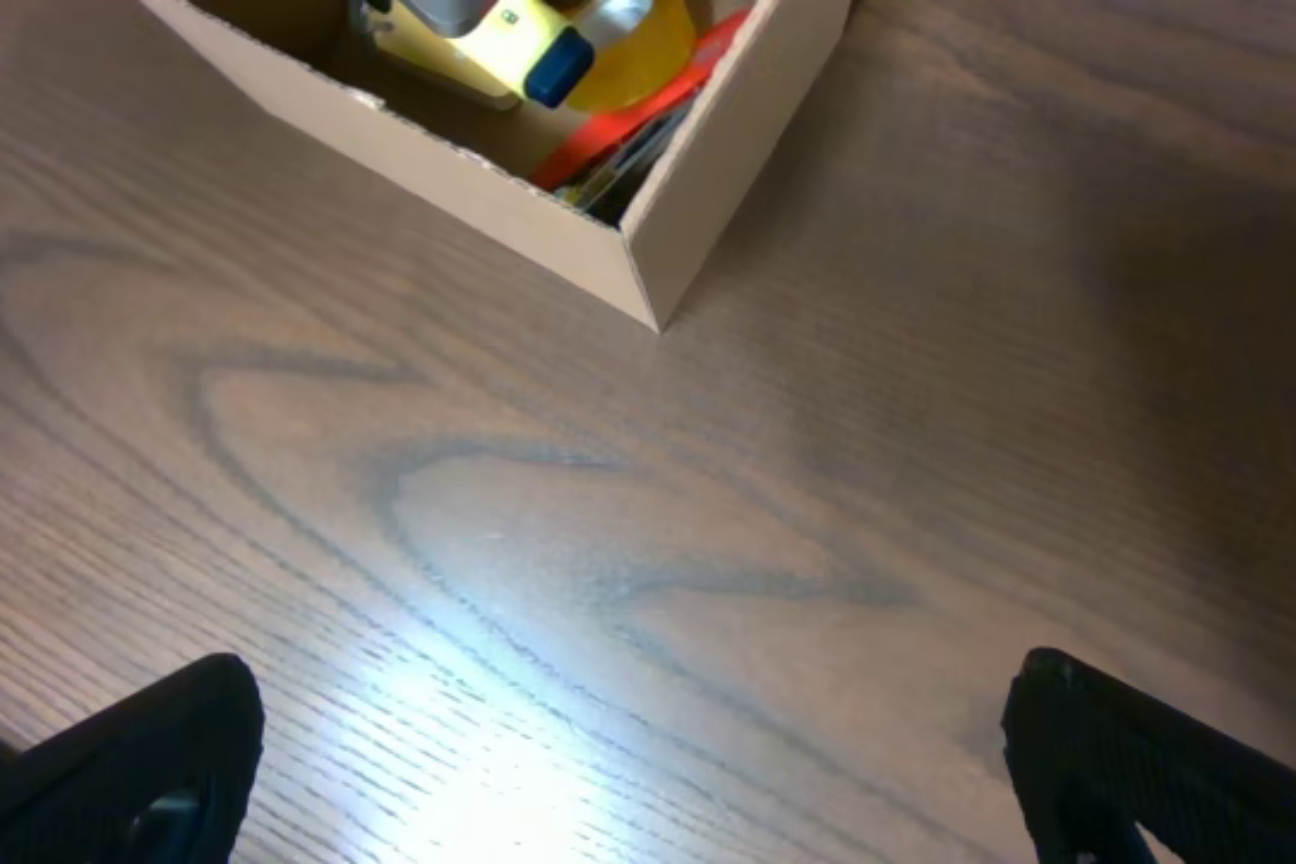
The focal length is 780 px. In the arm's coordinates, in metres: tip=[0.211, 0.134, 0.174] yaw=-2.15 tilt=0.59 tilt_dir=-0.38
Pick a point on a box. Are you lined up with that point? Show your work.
Box: pixel (466, 169)
Spot straight below the gripper: (692, 604)
Offset right in the picture ≈ -0.056 m
Offset up in the picture ≈ 0.120 m
Picture right, in the arm's axes = (cos(yaw), sin(yaw)) = (cos(-2.15), sin(-2.15)) = (-0.547, -0.837)
Picture up, in the arm's axes = (-sin(yaw), cos(yaw)) = (0.837, -0.547)
Move = offset right × picture right + offset up × picture up = -0.056 × (-0.547, -0.837) + 0.120 × (0.837, -0.547) = (0.131, -0.019) m
Goal = tip + move = (0.211, 0.134) + (0.131, -0.019) = (0.342, 0.115) m
Length of the move = √(0.131² + (-0.019)²) = 0.132 m
Lined up (within 0.02 m)? 0.132 ≥ 0.02, so no
